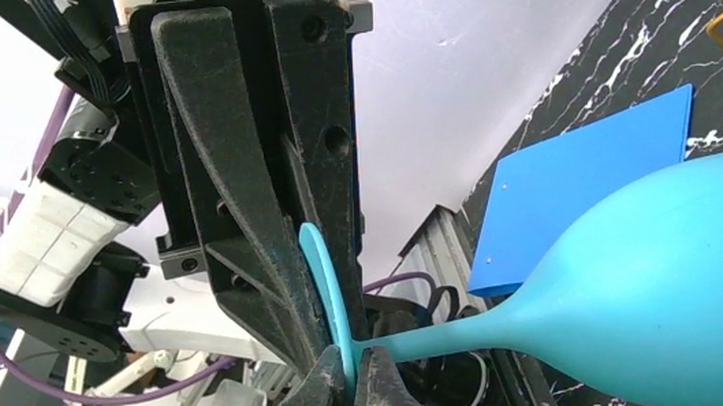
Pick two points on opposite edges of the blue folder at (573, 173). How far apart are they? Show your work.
Physical span ≈ 24.4 cm
Edge pixels: (477, 248), (689, 84)
Span in pixels = √((689 - 477)² + (248 - 84)²) = 268 px
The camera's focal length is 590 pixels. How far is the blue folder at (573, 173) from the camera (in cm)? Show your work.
Distance = focal length × physical span / span in pixels = 590 × 24.4 / 268 = 53.7 cm
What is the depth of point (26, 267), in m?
0.406
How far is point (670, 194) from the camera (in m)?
0.158
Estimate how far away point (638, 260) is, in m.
0.152
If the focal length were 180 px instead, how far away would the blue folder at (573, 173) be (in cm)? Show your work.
Distance = focal length × physical span / span in pixels = 180 × 24.4 / 268 = 16.4 cm
